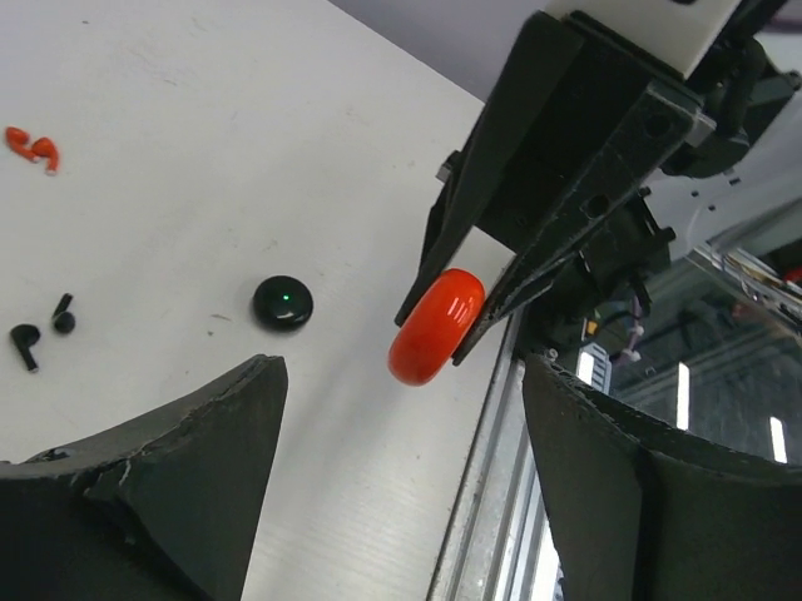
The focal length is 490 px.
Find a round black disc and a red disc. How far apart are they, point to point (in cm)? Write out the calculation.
Round black disc: at (282, 299), depth ≈ 39.5 cm
Red disc: at (432, 332), depth ≈ 17.4 cm
Offset in the image plane ≈ 10.7 cm
Depth offset = 39.5 - 17.4 = 22.1 cm
Straight-line distance = √(offset in the image plane² + depth offset²) = √(10.7² + 22.1²) = 24.6 cm
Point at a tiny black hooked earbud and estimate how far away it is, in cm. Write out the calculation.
Pixel: (26, 334)
Edge pixels: (25, 324), (25, 364)
Apparent size = 364 - 324 = 40 px
Physical size ≈ 2.7 cm
Depth = focal length × physical size / apparent size = 490 × 2.7 / 40 = 33.1 cm
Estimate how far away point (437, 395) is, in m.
0.434
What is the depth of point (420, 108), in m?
0.631
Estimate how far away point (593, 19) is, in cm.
17.4
